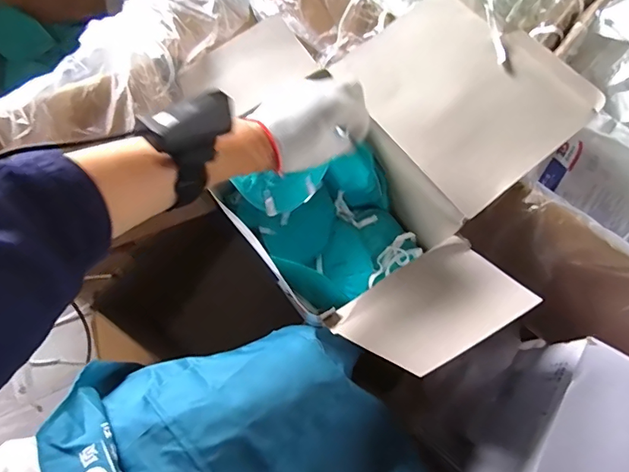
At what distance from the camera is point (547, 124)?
51.8cm

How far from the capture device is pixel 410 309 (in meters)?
0.477

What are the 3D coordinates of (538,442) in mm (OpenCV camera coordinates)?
(221, 204, 459)

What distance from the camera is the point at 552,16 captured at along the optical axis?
612 millimetres

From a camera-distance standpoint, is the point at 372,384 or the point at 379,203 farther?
the point at 372,384

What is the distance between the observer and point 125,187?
34.9 cm

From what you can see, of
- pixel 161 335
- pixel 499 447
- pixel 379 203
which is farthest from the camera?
pixel 161 335

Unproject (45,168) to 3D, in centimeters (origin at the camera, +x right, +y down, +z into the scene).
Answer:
(-18.0, -4.6, 31.2)

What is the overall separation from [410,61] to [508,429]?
1.508 feet

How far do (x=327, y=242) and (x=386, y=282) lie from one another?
148 millimetres

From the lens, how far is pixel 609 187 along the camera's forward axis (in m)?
0.556

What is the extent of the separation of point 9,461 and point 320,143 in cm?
43.0

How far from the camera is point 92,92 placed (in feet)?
1.796

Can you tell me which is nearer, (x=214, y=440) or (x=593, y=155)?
(x=214, y=440)

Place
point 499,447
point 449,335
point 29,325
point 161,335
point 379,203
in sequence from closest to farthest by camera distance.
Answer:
1. point 29,325
2. point 449,335
3. point 499,447
4. point 379,203
5. point 161,335

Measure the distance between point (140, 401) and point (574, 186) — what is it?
21.98 inches

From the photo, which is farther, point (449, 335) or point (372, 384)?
point (372, 384)

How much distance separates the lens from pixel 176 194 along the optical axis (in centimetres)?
38.4

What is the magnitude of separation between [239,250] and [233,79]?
43.9 cm

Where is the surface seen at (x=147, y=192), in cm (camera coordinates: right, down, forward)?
(-13.1, -3.4, 36.2)

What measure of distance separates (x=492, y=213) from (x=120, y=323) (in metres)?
0.680

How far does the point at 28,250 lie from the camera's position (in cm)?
27.3

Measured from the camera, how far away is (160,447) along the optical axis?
1.476 ft
